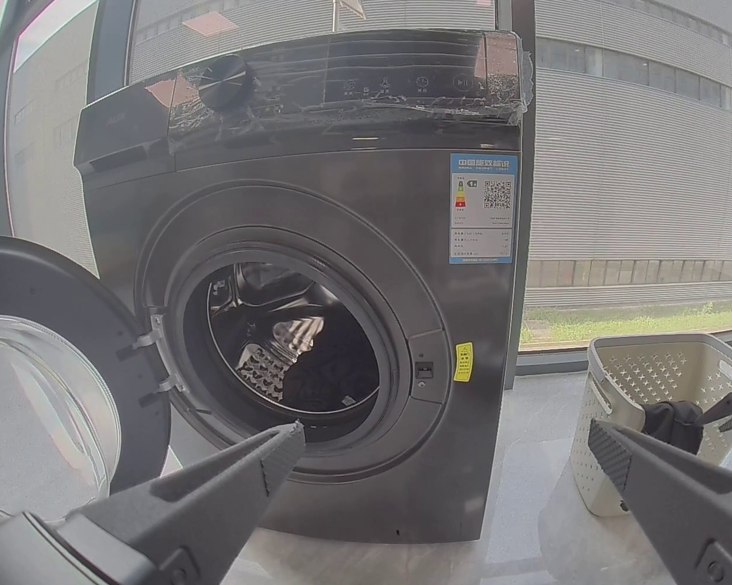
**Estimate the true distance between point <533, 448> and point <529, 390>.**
26.7 cm

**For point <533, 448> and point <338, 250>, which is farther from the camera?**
point <533, 448>

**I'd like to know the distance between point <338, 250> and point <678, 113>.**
123.0 cm

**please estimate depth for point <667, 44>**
48.9 cm

